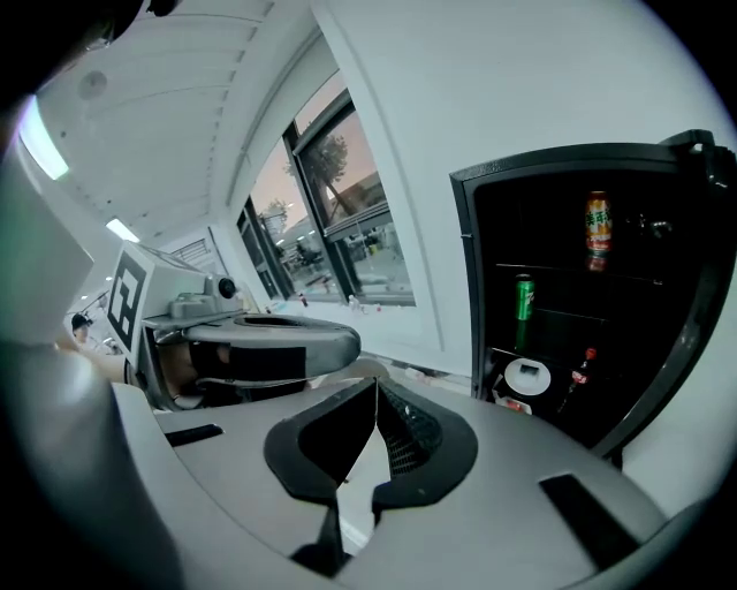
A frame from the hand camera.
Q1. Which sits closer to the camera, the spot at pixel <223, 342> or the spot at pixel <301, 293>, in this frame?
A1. The spot at pixel <223, 342>.

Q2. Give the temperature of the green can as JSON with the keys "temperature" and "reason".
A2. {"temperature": null, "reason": "The can's temperature can't be told from a photo."}

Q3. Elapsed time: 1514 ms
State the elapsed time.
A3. The elapsed time is 1514 ms.

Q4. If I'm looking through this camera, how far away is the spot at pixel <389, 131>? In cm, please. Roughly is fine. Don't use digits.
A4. Fifty-three centimetres.

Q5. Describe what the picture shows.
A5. A wide-angle view over grey gripper equipment shows a white room with windows and an open black cabinet holding drinks and a round white object.

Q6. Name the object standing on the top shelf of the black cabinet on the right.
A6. It is an orange drink can.

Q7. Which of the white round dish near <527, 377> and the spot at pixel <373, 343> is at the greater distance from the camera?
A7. The spot at pixel <373, 343>.

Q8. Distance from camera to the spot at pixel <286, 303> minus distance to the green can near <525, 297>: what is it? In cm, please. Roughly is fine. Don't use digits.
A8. Two hundred seventeen centimetres.

